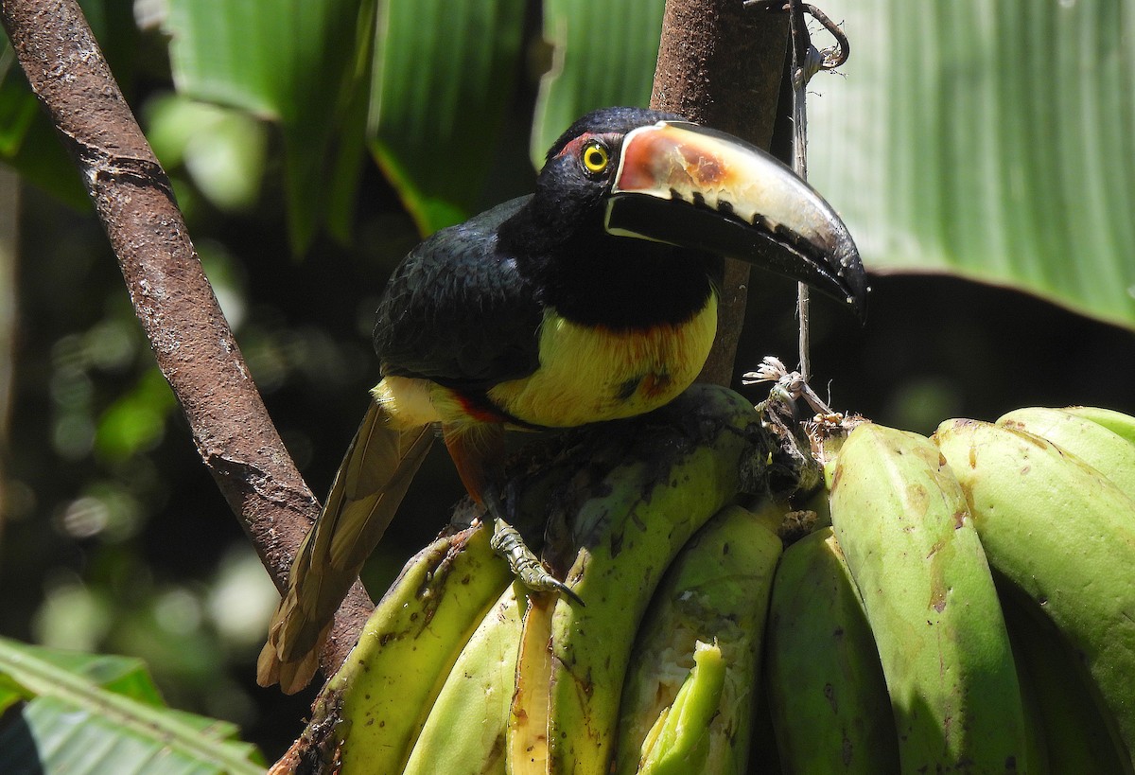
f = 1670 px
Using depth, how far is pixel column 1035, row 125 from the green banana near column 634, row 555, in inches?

about 15.1 inches

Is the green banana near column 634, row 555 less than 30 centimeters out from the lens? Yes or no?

no

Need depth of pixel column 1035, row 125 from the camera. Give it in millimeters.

about 840 millimeters

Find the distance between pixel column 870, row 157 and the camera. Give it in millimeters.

about 831 millimeters

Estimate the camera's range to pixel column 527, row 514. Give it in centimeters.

about 65.3 centimeters

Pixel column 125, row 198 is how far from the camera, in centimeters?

about 78.3 centimeters

